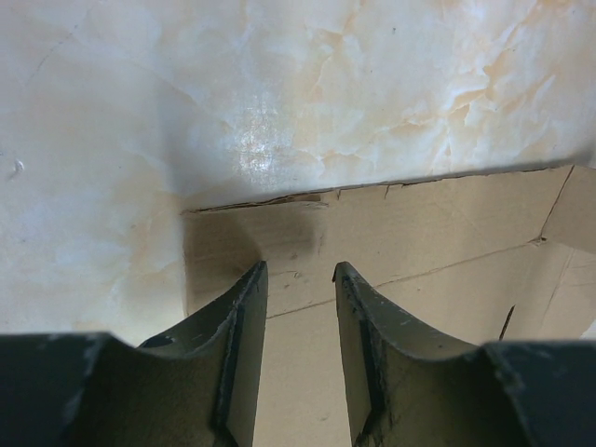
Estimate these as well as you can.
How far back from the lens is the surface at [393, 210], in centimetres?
18.7
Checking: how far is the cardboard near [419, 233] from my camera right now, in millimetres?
207
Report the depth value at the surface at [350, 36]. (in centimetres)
13.1
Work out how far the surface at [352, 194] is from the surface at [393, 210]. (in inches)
1.4
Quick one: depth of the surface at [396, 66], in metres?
0.145
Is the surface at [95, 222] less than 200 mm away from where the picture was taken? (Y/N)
Y
